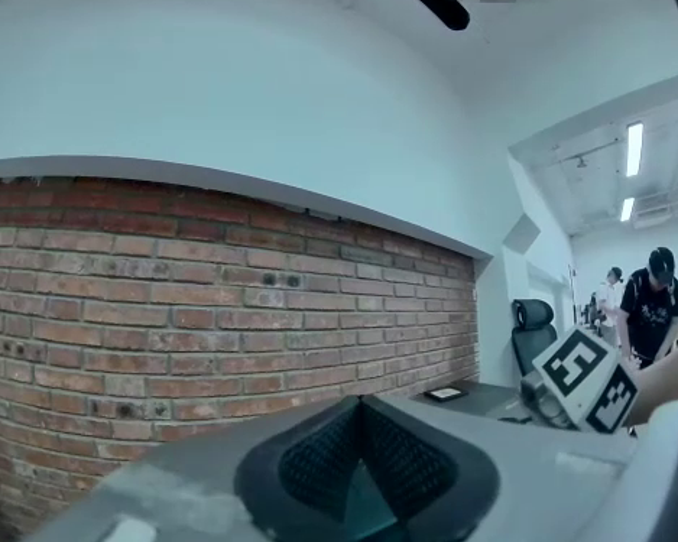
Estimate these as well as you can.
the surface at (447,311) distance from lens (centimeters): 93.9
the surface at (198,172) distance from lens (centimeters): 44.5
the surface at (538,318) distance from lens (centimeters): 80.9
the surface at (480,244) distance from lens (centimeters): 95.8
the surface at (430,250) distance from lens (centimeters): 94.9
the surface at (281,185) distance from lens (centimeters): 52.6
